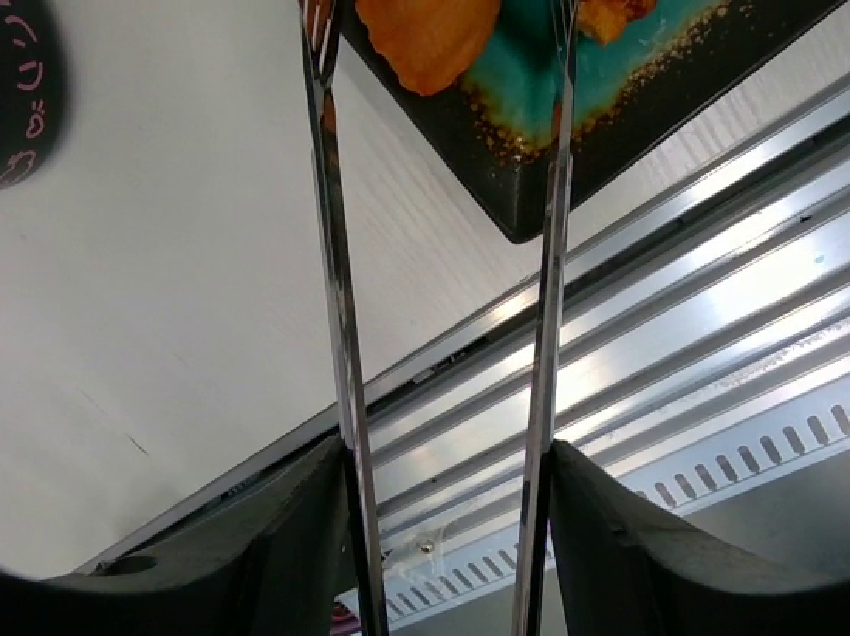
Prompt: gripper axis vs the plate at pixel (678, 58): inside 4 centimeters? Return a boolean.
Response: false

